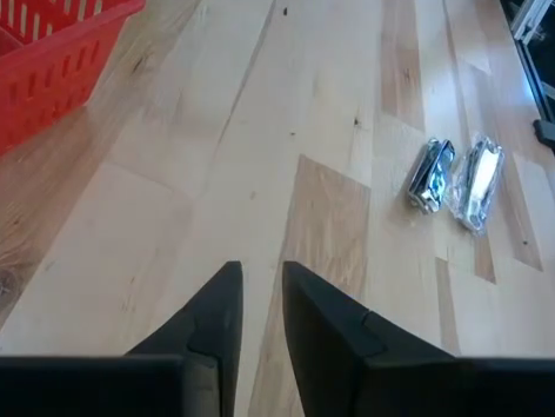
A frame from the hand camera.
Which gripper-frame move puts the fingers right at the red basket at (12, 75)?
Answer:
Left 7 cm; up 5 cm; forward 1 cm.
